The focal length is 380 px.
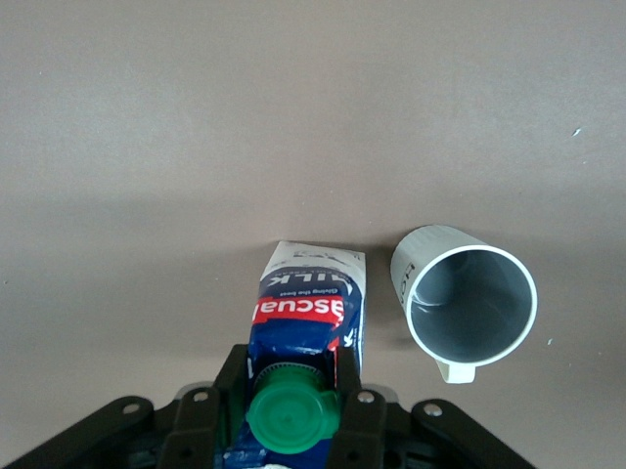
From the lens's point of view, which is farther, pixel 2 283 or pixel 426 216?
pixel 2 283

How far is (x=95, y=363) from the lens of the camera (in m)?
0.373

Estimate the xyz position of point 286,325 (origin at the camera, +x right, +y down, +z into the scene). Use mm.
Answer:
(-13, 37, 159)

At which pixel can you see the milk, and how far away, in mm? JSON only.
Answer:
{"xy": [310, 304], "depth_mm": 172}

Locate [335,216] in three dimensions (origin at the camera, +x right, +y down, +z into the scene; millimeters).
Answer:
(16, -19, 330)

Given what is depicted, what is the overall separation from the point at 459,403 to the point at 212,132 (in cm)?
33.6

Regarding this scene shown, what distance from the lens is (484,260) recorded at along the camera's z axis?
0.976 ft

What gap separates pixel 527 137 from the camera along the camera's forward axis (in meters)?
0.308

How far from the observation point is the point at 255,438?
141mm

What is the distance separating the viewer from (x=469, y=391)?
35.6cm

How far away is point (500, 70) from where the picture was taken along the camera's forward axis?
300 mm

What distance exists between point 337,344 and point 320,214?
0.181m

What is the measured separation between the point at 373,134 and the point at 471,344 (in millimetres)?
180

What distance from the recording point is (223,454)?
134 millimetres

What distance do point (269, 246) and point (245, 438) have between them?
0.202m

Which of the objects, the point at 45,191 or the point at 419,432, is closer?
the point at 419,432

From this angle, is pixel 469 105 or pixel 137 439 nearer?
pixel 137 439

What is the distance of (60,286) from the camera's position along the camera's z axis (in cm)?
35.8
